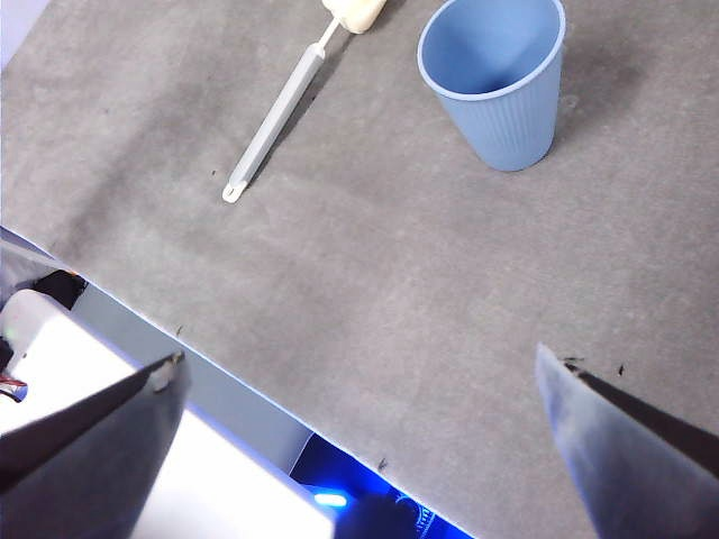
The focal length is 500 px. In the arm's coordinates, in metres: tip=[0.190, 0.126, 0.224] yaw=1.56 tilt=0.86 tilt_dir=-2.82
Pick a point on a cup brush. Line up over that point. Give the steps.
Cup brush: pixel (287, 107)
Where the gripper would land: (488, 445)
Offset right in the image ≈ -0.156 m
Offset up in the image ≈ 0.303 m
Image right, in the arm's axes = (cos(yaw), sin(yaw)) = (cos(1.56), sin(1.56)) = (0.011, 1.000)
Image up, in the arm's axes = (-sin(yaw), cos(yaw)) = (-1.000, 0.011)
Move = offset right · image right + offset up · image up = -0.156 · (0.011, 1.000) + 0.303 · (-1.000, 0.011) = (-0.305, -0.153) m
Target = tip + move = (0.190, 0.126) + (-0.305, -0.153) = (-0.115, -0.027) m
Distance to move = √((-0.305)² + (-0.153)²) = 0.341 m
Already lined up (within 0.02 m)? 0.341 ≥ 0.02, so no
